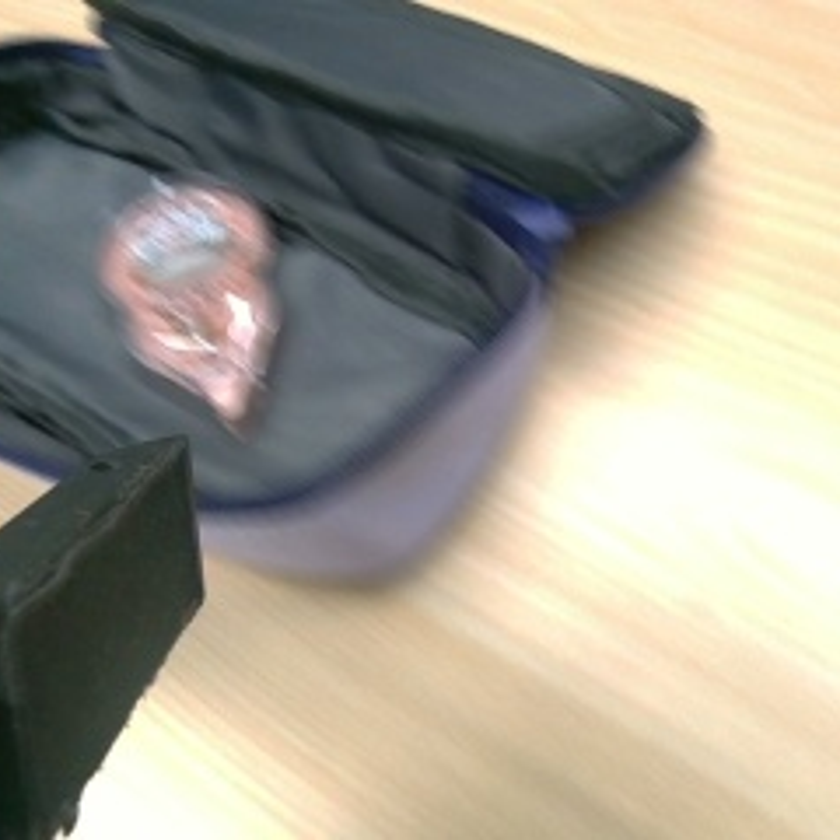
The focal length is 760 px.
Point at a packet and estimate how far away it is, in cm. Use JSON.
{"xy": [197, 288], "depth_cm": 22.5}
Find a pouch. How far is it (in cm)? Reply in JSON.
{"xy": [393, 351], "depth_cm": 21.6}
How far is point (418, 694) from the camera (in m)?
0.173
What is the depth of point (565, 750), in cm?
16.6
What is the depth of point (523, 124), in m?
0.207
